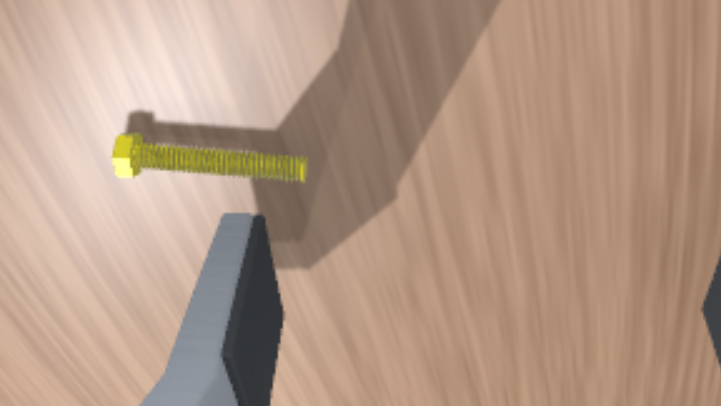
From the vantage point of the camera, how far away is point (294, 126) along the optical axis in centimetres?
11.0

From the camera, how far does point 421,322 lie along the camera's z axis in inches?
5.39

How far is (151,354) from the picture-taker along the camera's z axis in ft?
0.504

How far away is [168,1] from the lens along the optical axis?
97 millimetres

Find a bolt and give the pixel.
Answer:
(204, 159)

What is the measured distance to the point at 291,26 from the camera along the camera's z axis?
3.87 inches

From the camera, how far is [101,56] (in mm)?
104

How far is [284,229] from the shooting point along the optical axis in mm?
124
